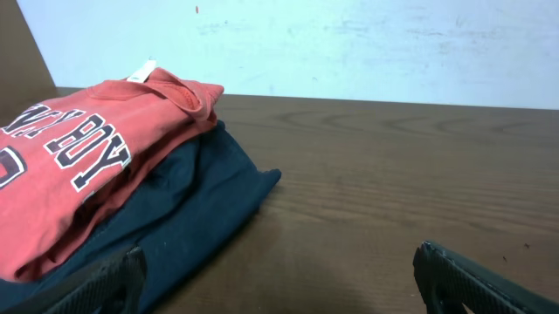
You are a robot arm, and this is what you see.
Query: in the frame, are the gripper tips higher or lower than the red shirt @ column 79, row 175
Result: In the frame, the gripper tips appear lower than the red shirt @ column 79, row 175.
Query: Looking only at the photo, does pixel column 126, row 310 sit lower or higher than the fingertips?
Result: Pixel column 126, row 310 is lower in the photo.
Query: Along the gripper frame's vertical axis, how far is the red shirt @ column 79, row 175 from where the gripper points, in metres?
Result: Move 0.026 m down.
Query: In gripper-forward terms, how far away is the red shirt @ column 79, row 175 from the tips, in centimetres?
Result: Estimated 10.1 cm.
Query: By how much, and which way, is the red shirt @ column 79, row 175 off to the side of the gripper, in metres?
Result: Just about 0.142 m to the left.
